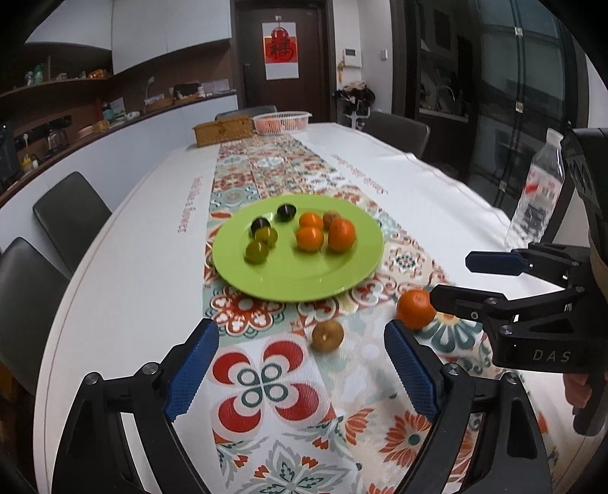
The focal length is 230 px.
Input: Compute the depth of the spot at pixel [251, 170] in camera coordinates.
Output: Close to 55.7 cm.
Input: Compute the depth of the spot at pixel [262, 314] in camera coordinates.
Output: Close to 23.0 cm.
Input: Compute the depth of the spot at pixel [283, 150] in camera coordinates.
Output: Close to 68.0 cm.
Input: Compute the depth of the spot at pixel [216, 201] in camera coordinates.
Output: Close to 43.5 cm.
Input: Compute the depth of the spot at pixel [411, 388] in camera coordinates.
Output: Close to 7.7 cm.
Input: Compute the depth of the spot at pixel [332, 341] in camera coordinates.
Output: Close to 18.4 cm.
Input: How far is the spot at pixel [159, 100] from where the picture was taken?
Output: 137.1 cm from the camera.
